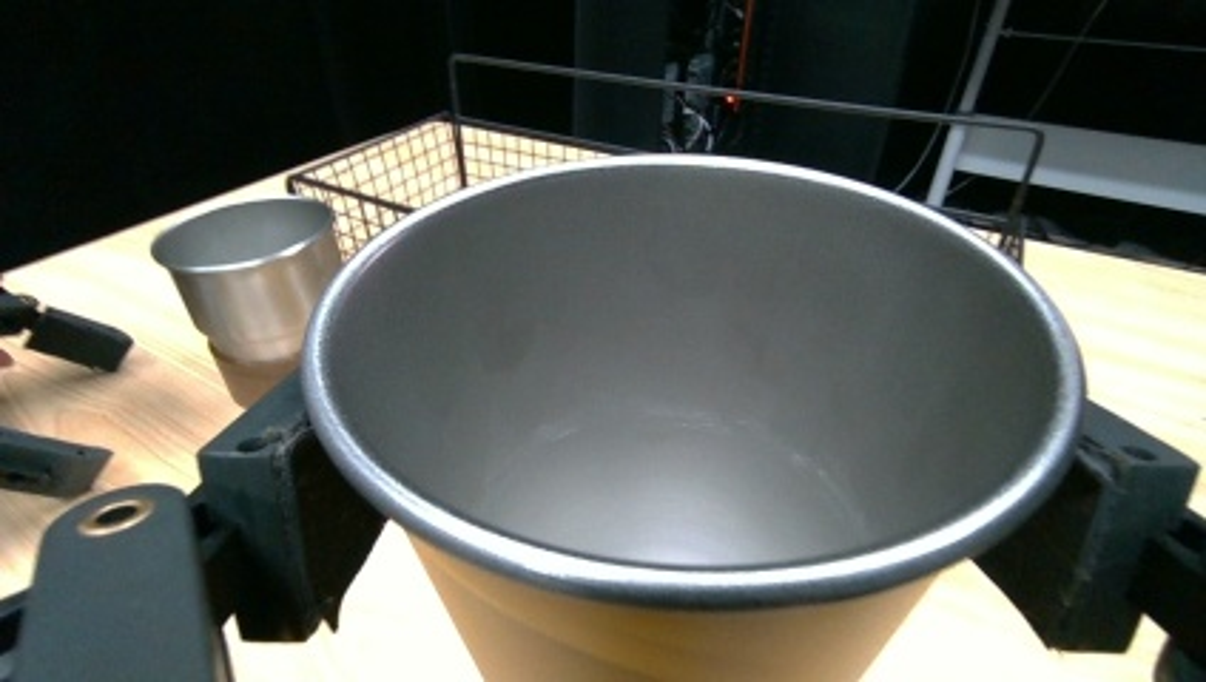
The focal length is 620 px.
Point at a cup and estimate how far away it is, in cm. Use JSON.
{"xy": [254, 294], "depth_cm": 27.0}
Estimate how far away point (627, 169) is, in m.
0.11
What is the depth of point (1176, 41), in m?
1.44
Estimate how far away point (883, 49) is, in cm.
144.7
